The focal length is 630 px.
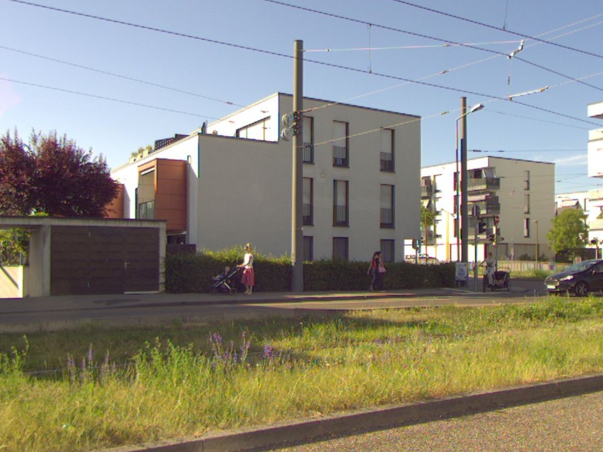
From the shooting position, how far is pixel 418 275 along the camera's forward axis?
30.2m

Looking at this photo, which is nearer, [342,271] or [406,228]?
[342,271]

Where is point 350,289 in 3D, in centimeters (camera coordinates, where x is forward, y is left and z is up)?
(2493, -191, -240)

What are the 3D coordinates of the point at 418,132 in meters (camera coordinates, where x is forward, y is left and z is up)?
(35.91, -6.50, 5.04)

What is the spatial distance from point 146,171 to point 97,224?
9218 mm

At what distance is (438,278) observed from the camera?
3165 centimetres

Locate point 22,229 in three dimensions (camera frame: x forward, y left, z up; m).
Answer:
(23.45, 10.68, -0.11)

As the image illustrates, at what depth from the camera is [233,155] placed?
94.7 feet

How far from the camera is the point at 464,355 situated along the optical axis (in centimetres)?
777

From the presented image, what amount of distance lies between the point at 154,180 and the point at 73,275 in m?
7.75

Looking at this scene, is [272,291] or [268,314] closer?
[268,314]

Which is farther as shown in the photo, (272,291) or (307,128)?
(307,128)

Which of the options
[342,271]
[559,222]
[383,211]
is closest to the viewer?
[342,271]

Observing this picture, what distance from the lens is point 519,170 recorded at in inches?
3198

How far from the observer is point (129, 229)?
73.0 feet

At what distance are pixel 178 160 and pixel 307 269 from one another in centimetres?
781

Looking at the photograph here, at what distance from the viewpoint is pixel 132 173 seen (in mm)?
35846

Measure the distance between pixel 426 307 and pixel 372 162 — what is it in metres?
18.5

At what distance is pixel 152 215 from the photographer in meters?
27.8

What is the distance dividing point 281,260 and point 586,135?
50.4m

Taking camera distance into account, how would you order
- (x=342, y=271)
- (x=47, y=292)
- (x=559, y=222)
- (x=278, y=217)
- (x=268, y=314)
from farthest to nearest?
(x=559, y=222) > (x=278, y=217) > (x=342, y=271) > (x=47, y=292) > (x=268, y=314)

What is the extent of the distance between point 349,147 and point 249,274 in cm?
1206

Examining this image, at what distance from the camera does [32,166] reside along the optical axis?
2685cm
